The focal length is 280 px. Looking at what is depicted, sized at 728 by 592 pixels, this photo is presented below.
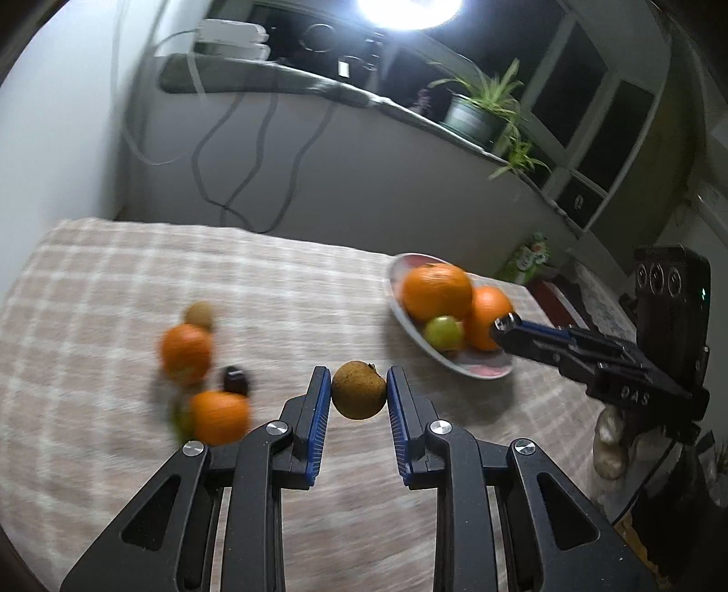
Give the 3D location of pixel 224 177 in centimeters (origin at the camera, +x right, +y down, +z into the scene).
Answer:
(-25.8, -24.1, 45.6)

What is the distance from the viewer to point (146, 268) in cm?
20.0

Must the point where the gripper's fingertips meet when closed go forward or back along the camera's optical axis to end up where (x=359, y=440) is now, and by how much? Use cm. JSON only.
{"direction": "forward", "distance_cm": 4.9}

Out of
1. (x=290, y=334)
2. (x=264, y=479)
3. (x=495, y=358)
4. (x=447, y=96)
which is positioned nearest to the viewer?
(x=264, y=479)

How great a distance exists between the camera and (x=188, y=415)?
0.408 feet

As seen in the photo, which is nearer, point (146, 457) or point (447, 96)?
point (146, 457)

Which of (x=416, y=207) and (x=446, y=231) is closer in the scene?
(x=416, y=207)

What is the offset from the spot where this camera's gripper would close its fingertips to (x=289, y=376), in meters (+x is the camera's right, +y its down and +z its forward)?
(-0.051, 0.019, 0.065)

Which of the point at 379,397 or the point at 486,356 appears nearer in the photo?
the point at 379,397

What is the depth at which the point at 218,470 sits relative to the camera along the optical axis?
0.202 feet

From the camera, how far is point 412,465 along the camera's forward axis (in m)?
0.07

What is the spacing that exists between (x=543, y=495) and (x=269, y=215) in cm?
62.6

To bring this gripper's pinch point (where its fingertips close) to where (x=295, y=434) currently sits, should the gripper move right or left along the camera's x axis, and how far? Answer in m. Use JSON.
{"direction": "left", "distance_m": 0.019}

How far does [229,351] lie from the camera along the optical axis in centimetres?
18.9

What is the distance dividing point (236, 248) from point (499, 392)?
323 mm

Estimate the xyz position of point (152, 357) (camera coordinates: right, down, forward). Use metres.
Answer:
(-0.145, 0.039, 0.155)

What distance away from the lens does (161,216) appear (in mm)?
470

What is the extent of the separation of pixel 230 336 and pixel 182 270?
0.09 metres

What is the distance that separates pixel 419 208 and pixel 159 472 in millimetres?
714

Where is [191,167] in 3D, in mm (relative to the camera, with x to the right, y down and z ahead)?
(-321, -259, 420)

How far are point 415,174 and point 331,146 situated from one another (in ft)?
0.69

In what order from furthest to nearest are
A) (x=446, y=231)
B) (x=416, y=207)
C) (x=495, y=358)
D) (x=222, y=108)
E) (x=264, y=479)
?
(x=446, y=231) > (x=416, y=207) > (x=222, y=108) > (x=495, y=358) > (x=264, y=479)

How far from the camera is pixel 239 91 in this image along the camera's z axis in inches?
13.86

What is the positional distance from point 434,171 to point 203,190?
0.52 meters

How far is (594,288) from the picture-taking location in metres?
0.95

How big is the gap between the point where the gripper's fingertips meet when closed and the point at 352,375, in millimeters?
16

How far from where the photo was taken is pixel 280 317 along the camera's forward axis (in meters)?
0.23
